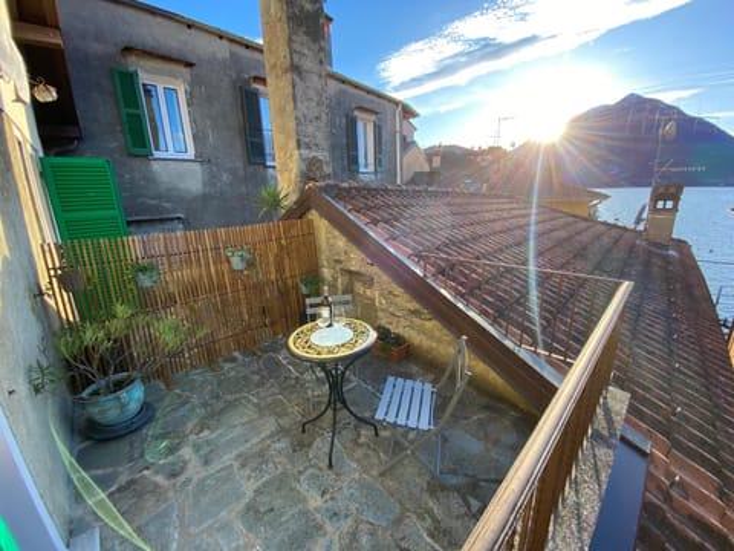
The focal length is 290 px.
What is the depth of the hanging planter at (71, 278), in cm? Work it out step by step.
Opposite edges: (57, 279), (85, 279)
Physical size: about 27.9 cm
Apparent size = 85 - 57 = 28 px
Depth = focal length * physical size / apparent size = 290 * 27.9 / 28 = 289.0 cm
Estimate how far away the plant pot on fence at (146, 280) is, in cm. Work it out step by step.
Opposite edges: (135, 278), (161, 278)
Physical size: about 30.0 cm
Apparent size = 161 - 135 = 26 px
Depth = focal length * physical size / apparent size = 290 * 30.0 / 26 = 334.6 cm
